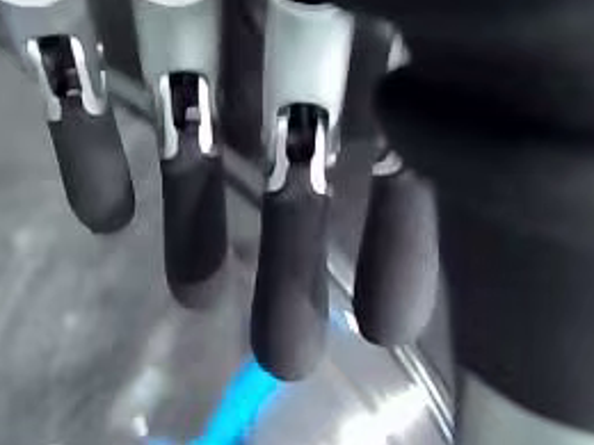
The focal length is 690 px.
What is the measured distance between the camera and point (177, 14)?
129 mm

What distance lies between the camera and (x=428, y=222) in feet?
0.47

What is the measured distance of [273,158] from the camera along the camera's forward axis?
144 mm

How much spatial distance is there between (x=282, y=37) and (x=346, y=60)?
0.01 m

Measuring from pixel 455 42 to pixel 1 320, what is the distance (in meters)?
0.21

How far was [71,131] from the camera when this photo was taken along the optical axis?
0.469 feet

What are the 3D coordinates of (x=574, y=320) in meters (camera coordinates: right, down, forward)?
(0.024, 0.009, 0.061)

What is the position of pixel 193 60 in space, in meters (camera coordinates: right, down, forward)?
(-0.020, -0.031, 0.135)

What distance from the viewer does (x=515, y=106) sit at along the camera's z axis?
5.7 centimetres

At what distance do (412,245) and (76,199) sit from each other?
73 millimetres

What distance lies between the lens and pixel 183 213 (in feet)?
0.51

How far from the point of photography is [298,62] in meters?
0.13

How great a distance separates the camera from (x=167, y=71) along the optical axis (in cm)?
13.8

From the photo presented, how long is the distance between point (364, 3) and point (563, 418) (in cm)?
4.3

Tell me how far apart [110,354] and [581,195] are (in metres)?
0.18

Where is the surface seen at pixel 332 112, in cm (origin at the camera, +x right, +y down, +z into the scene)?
(0.6, -2.0, 13.0)

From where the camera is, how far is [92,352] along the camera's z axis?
0.711ft

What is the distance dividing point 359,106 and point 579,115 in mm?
92
